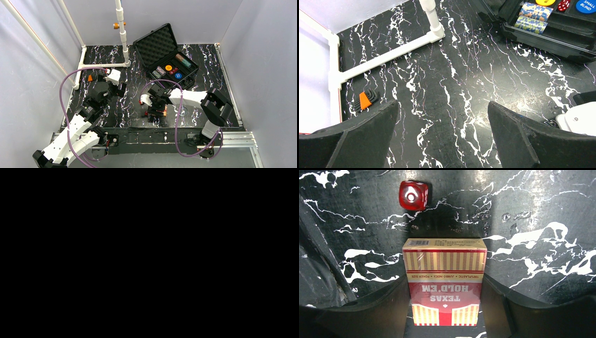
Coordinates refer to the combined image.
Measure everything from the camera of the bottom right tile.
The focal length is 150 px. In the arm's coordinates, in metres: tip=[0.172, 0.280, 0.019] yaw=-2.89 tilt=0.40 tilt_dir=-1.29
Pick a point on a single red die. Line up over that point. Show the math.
Single red die: at (413, 195)
Where the gripper would land: (445, 274)
Offset right in the picture ≈ -0.021 m
Offset up in the picture ≈ 0.074 m
Picture right, in the arm's axes = (cos(yaw), sin(yaw)) = (cos(-2.89), sin(-2.89)) = (-0.969, -0.249)
Picture up, in the arm's axes = (-sin(yaw), cos(yaw)) = (0.249, -0.969)
Move = offset right * picture right + offset up * picture up = -0.021 * (-0.969, -0.249) + 0.074 * (0.249, -0.969) = (0.039, -0.066) m
New position = tip + move = (0.172, 0.280) + (0.039, -0.066) = (0.211, 0.214) m
Distance to move = sqrt(0.039^2 + (-0.066)^2) = 0.077 m
Lined up before moving (within 0.02 m)? 0.077 >= 0.02, so no
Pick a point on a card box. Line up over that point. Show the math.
Card box: at (444, 274)
Where the gripper would land: (445, 274)
Offset right in the picture ≈ -0.001 m
Offset up in the picture ≈ 0.014 m
Picture right, in the arm's axes = (cos(yaw), sin(yaw)) = (cos(-2.89), sin(-2.89)) = (-0.969, -0.249)
Picture up, in the arm's axes = (-sin(yaw), cos(yaw)) = (0.249, -0.969)
Move = offset right * picture right + offset up * picture up = -0.001 * (-0.969, -0.249) + 0.014 * (0.249, -0.969) = (0.004, -0.013) m
New position = tip + move = (0.172, 0.280) + (0.004, -0.013) = (0.176, 0.267) m
Distance to move = sqrt(0.004^2 + (-0.013)^2) = 0.014 m
Lined up before moving (within 0.02 m)? 0.014 < 0.02, so yes
